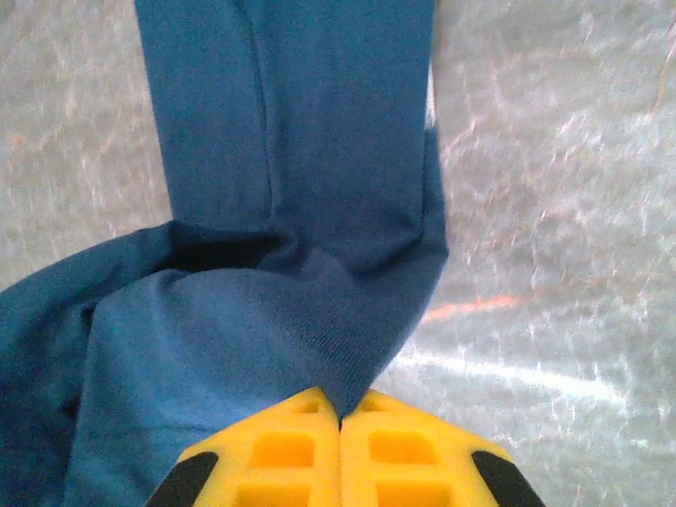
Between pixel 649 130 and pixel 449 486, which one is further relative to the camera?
pixel 649 130

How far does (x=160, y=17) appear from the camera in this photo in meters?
0.266

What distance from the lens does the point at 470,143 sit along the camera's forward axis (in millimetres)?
215

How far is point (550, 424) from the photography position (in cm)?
22.8

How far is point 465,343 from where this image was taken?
23.7 centimetres

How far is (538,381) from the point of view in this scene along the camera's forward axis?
22.6 centimetres

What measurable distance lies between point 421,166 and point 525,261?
0.074 meters

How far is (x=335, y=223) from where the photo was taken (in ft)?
0.802

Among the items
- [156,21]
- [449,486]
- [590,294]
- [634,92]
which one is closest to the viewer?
[449,486]

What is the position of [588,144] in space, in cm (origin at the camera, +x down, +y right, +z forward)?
(-5.1, 11.8, 19.5)

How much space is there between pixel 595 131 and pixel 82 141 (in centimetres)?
34.3

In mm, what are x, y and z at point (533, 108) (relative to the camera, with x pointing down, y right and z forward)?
(-69, 94, 201)

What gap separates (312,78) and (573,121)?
0.452ft

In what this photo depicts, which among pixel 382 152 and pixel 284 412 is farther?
pixel 382 152

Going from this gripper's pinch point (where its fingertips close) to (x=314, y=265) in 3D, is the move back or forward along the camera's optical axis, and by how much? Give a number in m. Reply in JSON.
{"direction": "forward", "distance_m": 0.150}

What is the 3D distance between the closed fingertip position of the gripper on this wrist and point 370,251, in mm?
145

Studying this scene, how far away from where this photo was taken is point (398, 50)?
215mm

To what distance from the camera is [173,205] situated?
0.292 m

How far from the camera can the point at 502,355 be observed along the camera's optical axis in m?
0.230

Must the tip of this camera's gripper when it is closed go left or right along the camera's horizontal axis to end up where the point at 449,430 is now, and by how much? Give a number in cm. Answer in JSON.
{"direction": "right", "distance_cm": 1.8}

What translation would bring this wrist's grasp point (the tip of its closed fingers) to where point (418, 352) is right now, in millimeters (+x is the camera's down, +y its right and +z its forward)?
(26, 46, 155)

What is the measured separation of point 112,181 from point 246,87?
0.140 m

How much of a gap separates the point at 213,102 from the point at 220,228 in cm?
8.0

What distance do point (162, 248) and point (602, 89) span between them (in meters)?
0.232

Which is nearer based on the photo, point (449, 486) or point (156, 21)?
point (449, 486)

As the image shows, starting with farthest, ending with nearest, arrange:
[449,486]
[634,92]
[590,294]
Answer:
[590,294], [634,92], [449,486]

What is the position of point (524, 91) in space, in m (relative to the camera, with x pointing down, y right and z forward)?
(-0.078, 0.089, 0.201)
